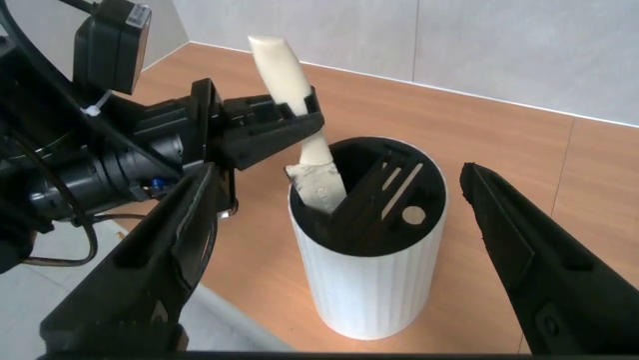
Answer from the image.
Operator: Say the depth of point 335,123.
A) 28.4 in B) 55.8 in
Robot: A) 28.4 in
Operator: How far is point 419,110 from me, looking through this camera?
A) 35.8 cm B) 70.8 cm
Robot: B) 70.8 cm
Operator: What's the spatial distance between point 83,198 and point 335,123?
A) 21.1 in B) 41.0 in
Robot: A) 21.1 in
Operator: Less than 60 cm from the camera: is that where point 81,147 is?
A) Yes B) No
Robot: A) Yes
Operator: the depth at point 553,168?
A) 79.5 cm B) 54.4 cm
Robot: B) 54.4 cm
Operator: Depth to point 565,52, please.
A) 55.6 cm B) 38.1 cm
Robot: A) 55.6 cm
